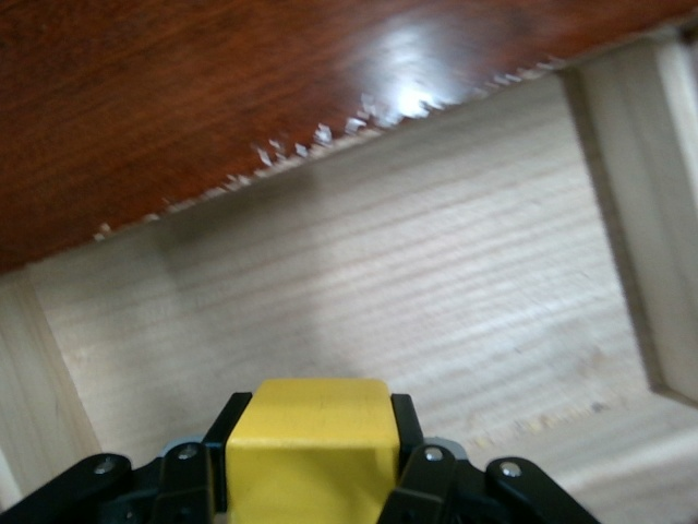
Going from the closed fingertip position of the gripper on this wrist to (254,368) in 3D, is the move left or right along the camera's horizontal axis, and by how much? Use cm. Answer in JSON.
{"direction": "left", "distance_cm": 4.0}

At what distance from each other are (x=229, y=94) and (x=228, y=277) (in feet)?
0.360

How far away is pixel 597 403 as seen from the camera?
226 millimetres

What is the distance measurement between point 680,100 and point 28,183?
0.236m

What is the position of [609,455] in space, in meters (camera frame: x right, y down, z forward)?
(0.121, 0.090, 0.196)

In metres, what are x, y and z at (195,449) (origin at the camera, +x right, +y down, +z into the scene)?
(-0.043, 0.051, 0.116)

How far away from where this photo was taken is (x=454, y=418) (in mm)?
226

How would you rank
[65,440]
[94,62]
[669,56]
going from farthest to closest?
[65,440] → [669,56] → [94,62]

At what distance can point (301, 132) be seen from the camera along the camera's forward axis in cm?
13.0

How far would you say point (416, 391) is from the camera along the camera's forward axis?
225 millimetres

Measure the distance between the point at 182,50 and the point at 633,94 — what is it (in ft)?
0.598

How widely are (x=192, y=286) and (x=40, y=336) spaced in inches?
3.12

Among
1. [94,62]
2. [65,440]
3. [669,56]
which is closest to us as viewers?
[94,62]

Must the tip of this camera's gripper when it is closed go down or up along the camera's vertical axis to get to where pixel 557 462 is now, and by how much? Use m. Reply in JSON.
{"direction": "down", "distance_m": 0.036}

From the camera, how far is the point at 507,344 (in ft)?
0.732

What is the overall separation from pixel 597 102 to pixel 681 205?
64 mm

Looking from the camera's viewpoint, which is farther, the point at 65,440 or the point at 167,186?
the point at 65,440

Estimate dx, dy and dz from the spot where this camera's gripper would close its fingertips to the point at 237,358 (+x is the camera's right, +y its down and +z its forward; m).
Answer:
(-0.050, -0.010, 0.058)

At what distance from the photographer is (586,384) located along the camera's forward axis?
0.225m

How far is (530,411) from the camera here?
226 mm

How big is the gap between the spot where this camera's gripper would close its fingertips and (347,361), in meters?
0.060

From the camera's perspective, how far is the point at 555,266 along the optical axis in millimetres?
220

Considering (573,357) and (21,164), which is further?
(573,357)

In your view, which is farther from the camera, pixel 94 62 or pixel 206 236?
pixel 206 236

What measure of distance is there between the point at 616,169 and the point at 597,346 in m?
0.092

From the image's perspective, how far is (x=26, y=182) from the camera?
0.433ft

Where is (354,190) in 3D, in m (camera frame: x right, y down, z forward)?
(0.002, -0.037, 0.216)
